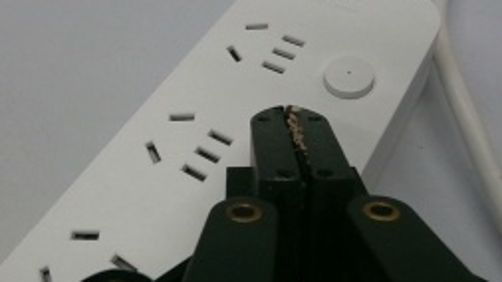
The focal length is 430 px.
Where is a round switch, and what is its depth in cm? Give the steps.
Location: (348, 78)
Edges: (324, 77), (374, 77)
Apparent span = 374 - 324 = 50 px
Physical span ≈ 1.4 cm
Depth = focal length · physical span / apparent span = 430 · 1.4 / 50 = 12.0 cm
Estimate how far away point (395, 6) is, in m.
0.142
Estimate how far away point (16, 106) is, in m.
0.180
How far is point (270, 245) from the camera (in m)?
0.064
